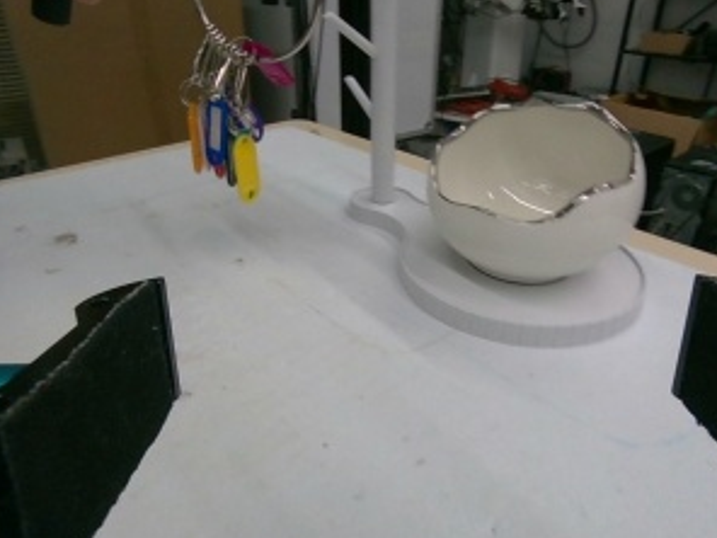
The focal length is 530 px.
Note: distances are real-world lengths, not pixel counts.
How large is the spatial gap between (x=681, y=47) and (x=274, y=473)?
333.9cm

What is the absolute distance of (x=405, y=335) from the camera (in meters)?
0.32

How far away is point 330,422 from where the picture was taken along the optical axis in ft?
0.85

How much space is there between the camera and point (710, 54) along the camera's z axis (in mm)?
2596

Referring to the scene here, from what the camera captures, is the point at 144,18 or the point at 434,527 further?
the point at 144,18

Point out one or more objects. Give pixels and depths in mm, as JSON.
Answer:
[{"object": "coloured tags", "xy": [224, 132], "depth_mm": 358}, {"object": "bowl", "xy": [536, 192], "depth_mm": 384}, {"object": "round base plate", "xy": [531, 304], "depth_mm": 324}]

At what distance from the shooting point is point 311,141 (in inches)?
27.66

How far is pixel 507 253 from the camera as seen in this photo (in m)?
0.31

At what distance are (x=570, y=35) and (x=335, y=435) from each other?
3.72 m

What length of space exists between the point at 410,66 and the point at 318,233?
7.999ft

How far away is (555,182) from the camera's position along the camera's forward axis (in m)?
0.37

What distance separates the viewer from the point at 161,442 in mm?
250

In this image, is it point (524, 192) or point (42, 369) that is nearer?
point (42, 369)

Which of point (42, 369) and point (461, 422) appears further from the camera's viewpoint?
point (461, 422)

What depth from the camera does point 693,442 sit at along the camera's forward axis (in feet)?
0.79

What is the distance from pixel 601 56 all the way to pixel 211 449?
142.82 inches

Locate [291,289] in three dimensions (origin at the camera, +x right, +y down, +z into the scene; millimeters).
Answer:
(-47, 15, 372)

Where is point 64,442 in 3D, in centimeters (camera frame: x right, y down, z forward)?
(-3.5, 2.1, 6.2)
